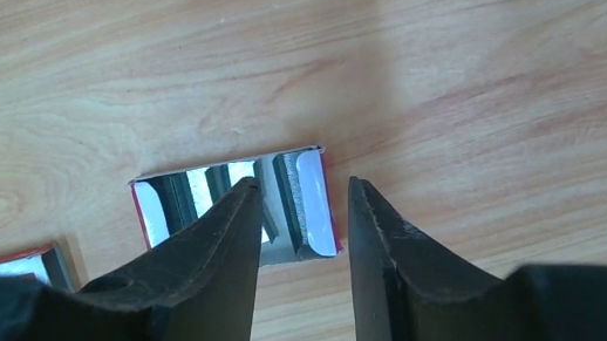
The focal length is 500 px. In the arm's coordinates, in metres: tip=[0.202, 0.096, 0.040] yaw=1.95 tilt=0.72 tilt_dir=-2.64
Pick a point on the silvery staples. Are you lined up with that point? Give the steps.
Silvery staples: at (285, 205)
Going straight down, the gripper lands at: (294, 174)
Gap right in the image: about -0.003 m
Gap up in the image: about -0.011 m
Image right, in the arm's axes = (cos(yaw), sin(yaw)) = (cos(1.95), sin(1.95)) = (-0.370, 0.929)
Image up, in the arm's axes = (-sin(yaw), cos(yaw)) = (-0.929, -0.370)
Move = gap right * image right + gap up * image up = -0.003 * (-0.370, 0.929) + (-0.011) * (-0.929, -0.370) = (0.011, 0.001) m
Goal = tip + move = (0.202, 0.096) + (0.011, 0.001) = (0.213, 0.097) m
Distance to move = sqrt(0.011^2 + 0.001^2) = 0.011 m
Lined up (within 0.02 m)? 0.011 < 0.02, so yes
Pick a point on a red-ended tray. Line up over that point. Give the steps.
Red-ended tray: at (147, 211)
Going straight down, the gripper lands at: (294, 174)
Gap right in the image: about -0.053 m
Gap up in the image: about -0.013 m
Image right, in the arm's axes = (cos(yaw), sin(yaw)) = (cos(1.95), sin(1.95)) = (-0.370, 0.929)
Image up, in the arm's axes = (-sin(yaw), cos(yaw)) = (-0.929, -0.370)
Move = gap right * image right + gap up * image up = -0.053 * (-0.370, 0.929) + (-0.013) * (-0.929, -0.370) = (0.032, -0.044) m
Goal = tip + move = (0.202, 0.096) + (0.032, -0.044) = (0.234, 0.052) m
Distance to move = sqrt(0.032^2 + (-0.044)^2) = 0.054 m
Lined up before the move (within 0.02 m)? 0.054 >= 0.02, so no
